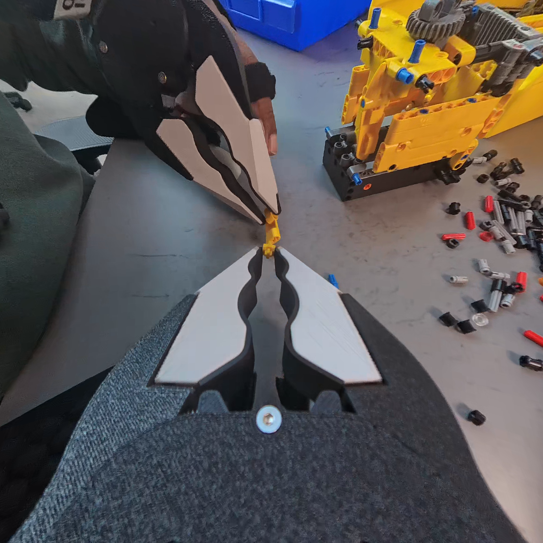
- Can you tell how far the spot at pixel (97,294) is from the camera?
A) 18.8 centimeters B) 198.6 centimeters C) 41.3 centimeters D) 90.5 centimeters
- A) 18.8 centimeters
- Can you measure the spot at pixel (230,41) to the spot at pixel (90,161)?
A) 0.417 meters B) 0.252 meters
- A) 0.417 meters
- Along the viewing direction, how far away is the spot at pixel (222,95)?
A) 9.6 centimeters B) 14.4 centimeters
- B) 14.4 centimeters
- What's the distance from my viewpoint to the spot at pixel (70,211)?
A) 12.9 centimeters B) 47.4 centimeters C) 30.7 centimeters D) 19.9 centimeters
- D) 19.9 centimeters
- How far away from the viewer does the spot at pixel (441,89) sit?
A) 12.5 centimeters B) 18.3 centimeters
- B) 18.3 centimeters
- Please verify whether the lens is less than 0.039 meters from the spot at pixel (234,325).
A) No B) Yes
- A) No
